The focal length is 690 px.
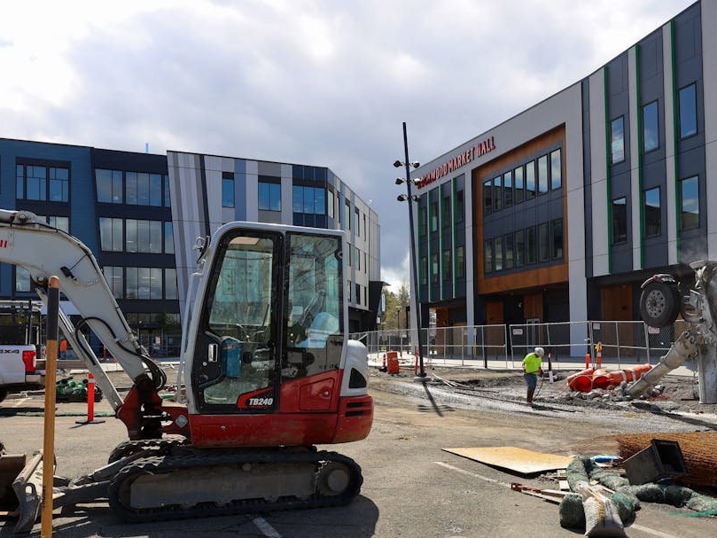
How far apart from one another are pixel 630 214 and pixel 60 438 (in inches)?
1047

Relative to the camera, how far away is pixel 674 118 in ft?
95.0

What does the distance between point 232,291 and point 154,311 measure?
50.6 metres

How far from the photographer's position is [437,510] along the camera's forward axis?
23.5ft

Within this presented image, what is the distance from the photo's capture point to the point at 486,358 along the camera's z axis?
99.1ft

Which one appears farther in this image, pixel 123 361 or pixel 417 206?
pixel 417 206

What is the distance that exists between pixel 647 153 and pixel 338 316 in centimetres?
2723

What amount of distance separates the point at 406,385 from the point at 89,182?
3800cm

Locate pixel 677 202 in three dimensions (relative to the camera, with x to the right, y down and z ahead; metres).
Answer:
(13.16, -2.74, 28.84)

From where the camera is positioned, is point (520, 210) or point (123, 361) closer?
point (123, 361)

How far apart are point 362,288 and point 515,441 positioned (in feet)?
195

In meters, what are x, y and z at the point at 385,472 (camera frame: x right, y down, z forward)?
(0.35, 2.67, 9.07)

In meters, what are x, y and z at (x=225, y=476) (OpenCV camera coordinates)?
(-1.31, 2.04, 6.81)

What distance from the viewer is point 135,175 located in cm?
5507

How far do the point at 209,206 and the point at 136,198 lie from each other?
229 inches

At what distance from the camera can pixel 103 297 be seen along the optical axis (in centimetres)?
743

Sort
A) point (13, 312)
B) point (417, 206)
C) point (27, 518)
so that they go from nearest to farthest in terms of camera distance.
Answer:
1. point (27, 518)
2. point (13, 312)
3. point (417, 206)

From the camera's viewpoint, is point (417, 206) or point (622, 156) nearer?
point (622, 156)

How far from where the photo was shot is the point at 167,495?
6.64 meters

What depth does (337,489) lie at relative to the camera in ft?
23.4

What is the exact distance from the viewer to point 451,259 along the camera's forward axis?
4737 centimetres

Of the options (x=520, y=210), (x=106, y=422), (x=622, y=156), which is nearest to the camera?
(x=106, y=422)

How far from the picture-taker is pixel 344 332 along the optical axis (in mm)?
7206
